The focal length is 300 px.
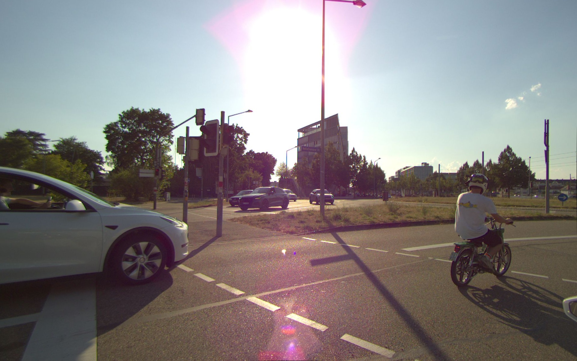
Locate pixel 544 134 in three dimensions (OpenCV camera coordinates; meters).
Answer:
(13.94, -2.54, 16.25)

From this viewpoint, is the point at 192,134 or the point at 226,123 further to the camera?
the point at 192,134

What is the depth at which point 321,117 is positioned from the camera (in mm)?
13069

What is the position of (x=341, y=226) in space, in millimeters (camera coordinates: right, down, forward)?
(1736, 1411, 10033)

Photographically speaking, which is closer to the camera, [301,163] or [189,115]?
[189,115]

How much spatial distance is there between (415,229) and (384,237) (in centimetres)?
233

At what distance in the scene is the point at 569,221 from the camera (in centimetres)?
1273

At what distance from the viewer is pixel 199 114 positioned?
59.1ft

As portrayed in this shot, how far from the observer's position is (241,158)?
209ft

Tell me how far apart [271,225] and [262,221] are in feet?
3.01

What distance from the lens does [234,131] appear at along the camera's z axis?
65.2 metres

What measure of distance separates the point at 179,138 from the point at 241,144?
54.9 m

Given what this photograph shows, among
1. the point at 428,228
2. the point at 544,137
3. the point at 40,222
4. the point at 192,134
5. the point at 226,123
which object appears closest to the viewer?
the point at 40,222

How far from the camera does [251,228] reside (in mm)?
9396

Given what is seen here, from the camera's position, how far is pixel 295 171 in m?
63.0

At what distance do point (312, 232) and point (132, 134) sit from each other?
66.1m

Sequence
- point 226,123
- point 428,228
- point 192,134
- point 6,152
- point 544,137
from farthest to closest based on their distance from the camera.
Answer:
point 6,152
point 544,137
point 192,134
point 428,228
point 226,123

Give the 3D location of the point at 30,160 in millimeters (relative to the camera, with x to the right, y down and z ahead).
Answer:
(-56273, -4692, 63941)

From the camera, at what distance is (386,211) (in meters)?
13.8

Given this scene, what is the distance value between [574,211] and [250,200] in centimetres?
2042

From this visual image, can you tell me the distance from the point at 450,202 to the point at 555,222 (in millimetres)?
11940

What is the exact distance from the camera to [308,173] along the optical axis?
65.3m

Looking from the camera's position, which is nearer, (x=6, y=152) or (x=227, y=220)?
(x=227, y=220)
